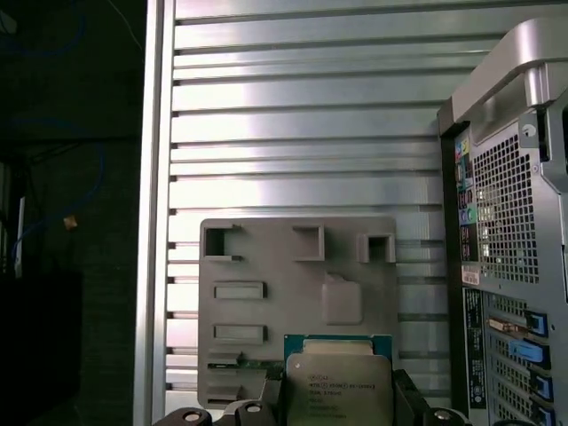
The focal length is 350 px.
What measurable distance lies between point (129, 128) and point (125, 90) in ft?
0.50

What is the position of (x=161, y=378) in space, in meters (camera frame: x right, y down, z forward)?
(-0.136, 0.178, 0.389)

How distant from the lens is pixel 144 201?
0.40 metres

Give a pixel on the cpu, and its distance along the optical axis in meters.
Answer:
[339, 386], 0.142 meters

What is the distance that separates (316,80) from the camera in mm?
403

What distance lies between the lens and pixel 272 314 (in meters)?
0.38

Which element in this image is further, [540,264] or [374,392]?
[540,264]

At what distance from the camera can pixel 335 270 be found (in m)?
0.39

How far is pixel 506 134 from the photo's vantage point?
265 mm

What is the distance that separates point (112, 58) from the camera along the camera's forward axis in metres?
1.40

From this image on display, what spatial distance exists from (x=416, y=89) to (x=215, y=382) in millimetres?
395

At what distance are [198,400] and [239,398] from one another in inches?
1.73

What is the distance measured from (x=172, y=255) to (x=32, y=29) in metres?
1.59

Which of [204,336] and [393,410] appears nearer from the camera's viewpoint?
[393,410]

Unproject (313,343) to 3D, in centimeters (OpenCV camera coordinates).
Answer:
(1.4, 5.7, 16.0)

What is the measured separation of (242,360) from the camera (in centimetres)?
38.3

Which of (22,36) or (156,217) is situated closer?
(156,217)

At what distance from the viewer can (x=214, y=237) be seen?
1.262ft
